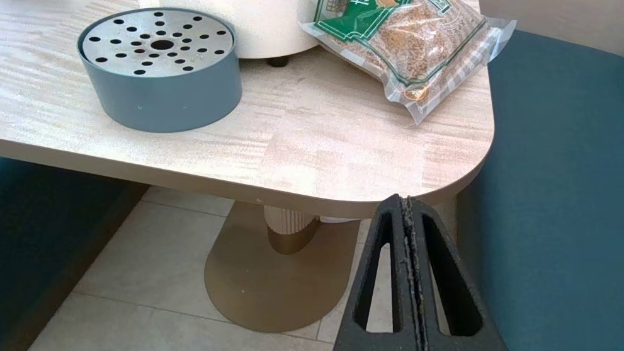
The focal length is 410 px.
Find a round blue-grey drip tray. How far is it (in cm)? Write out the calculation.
Position in the image: (155, 51)
Edges: (90, 78), (237, 60)
Size in the image = sqrt((237 - 90)**2 + (78 - 60)**2) = 148 px
True size ~ 11.3 cm
Depth = focal length * true size / size in the image = 410 * 11.3 / 148 = 31.3 cm
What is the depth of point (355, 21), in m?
0.382
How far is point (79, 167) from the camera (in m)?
0.315
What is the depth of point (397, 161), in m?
0.346
